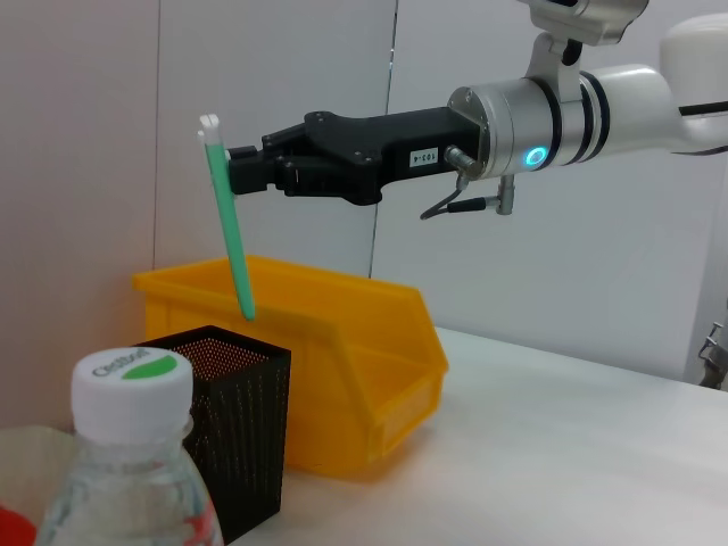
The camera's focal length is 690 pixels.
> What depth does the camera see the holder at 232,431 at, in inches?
Maybe 15.5 inches.
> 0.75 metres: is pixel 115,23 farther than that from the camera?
no
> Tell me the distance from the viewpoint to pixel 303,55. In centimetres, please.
72.6 centimetres from the camera.
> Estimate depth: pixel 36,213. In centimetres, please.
It's about 48.2 centimetres away.
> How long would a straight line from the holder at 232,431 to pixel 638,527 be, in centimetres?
Straight line: 28.6 centimetres.
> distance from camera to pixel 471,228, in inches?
Looks like 34.7 inches.
